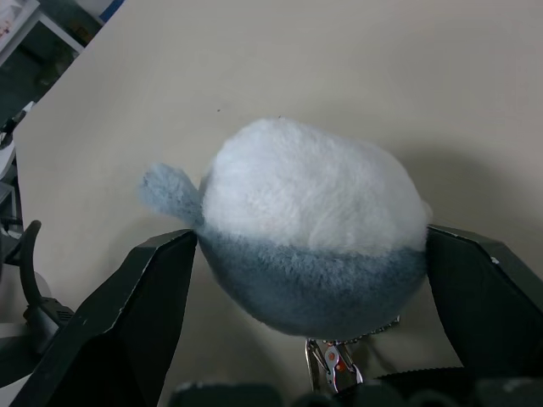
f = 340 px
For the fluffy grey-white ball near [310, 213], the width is 6.6 centimeters.
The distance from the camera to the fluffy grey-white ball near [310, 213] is 8.3 centimeters.
